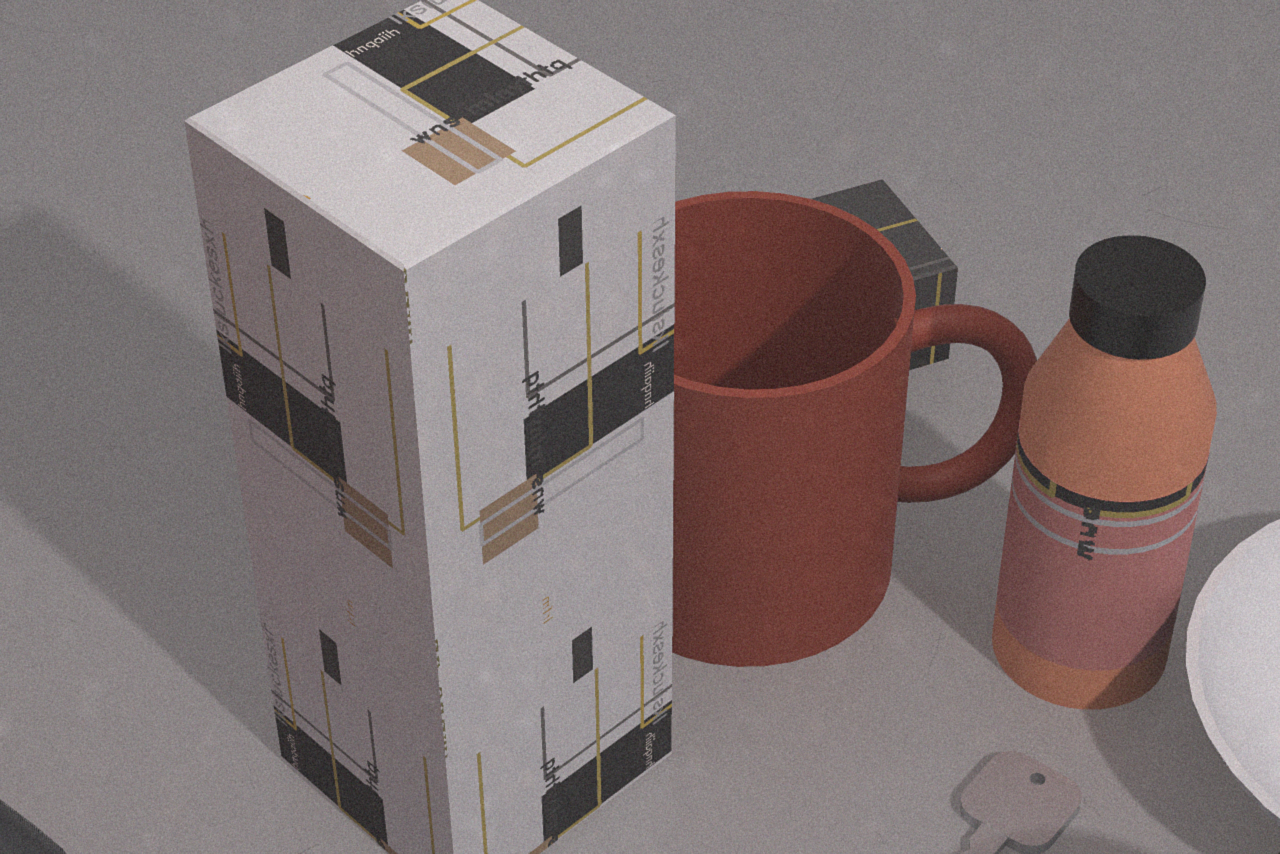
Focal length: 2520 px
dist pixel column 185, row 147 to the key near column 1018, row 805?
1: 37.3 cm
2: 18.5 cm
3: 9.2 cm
1
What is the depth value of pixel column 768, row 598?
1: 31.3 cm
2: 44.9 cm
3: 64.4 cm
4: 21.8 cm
3
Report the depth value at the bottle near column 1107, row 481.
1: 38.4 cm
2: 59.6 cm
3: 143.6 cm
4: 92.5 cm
2
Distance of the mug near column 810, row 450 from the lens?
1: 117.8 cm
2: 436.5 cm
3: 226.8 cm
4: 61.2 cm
4
